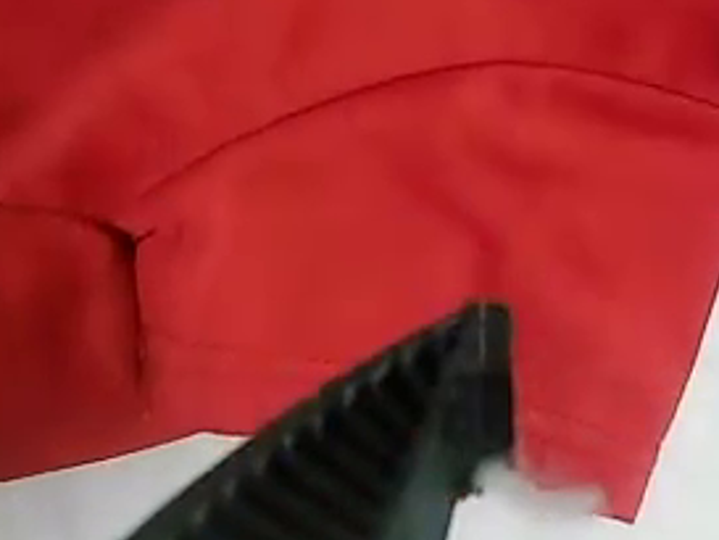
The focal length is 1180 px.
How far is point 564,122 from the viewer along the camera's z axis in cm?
23.5

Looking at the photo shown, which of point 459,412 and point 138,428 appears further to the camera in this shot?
point 138,428

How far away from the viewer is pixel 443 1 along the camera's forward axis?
23.1cm

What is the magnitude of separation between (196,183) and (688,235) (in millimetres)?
99

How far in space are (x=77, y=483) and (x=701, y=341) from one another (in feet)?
0.429

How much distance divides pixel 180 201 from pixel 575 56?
3.24 inches

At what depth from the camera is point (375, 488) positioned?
0.354 ft

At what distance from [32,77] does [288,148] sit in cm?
4.8

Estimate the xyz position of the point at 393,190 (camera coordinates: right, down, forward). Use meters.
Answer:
(0.007, -0.016, 0.240)

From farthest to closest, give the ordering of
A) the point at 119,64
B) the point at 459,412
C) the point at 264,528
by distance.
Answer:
the point at 119,64 → the point at 459,412 → the point at 264,528

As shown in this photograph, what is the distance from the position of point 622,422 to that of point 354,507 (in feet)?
0.490

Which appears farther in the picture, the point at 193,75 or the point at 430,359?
the point at 193,75

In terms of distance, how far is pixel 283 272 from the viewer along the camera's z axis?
0.244m

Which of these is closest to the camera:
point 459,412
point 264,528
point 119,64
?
point 264,528

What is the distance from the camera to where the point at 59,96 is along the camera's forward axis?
0.235 meters

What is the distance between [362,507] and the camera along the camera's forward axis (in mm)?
106

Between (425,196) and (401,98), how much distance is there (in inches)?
0.79

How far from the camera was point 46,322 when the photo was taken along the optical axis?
0.809 feet

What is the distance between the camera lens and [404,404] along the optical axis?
0.393 feet

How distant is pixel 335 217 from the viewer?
0.242m

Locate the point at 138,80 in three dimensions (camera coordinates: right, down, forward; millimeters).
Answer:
(-41, -36, 234)

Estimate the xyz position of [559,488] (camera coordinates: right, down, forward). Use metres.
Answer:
(0.042, 0.046, 0.252)

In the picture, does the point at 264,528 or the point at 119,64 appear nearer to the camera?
the point at 264,528
